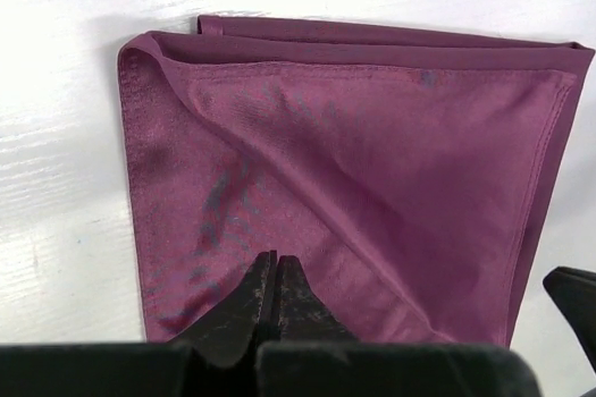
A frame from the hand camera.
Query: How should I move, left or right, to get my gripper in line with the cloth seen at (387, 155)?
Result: Right, no doubt.
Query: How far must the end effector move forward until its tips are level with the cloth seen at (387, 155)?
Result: Still 0.086 meters.
